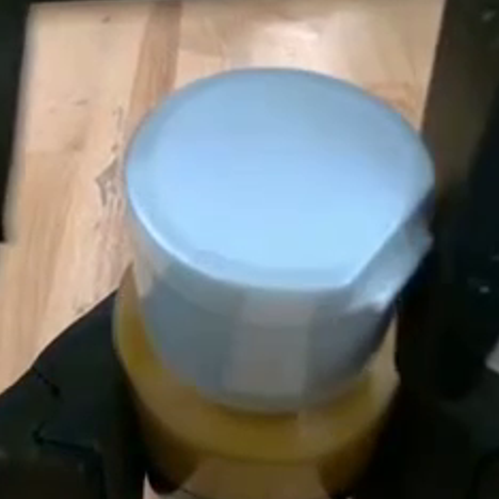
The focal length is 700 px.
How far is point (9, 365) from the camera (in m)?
0.279
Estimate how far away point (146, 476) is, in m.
0.086
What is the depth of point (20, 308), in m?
0.301
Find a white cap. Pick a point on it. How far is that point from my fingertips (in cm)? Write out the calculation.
Where the fingertips would meet: at (233, 314), depth ≈ 10.9 cm
White cap: at (278, 167), depth ≈ 6.3 cm
Forward = object depth - fingertip depth = 6.3 - 10.9 = -4.6 cm
Right of the fingertips ≈ 0.0 cm
Down from the fingertips ≈ -2.1 cm
Distance = sqrt(forward^2 + right^2 + down^2) = sqrt((-4.6)^2 + 0.0^2 + (-2.1)^2) = 5.1 cm
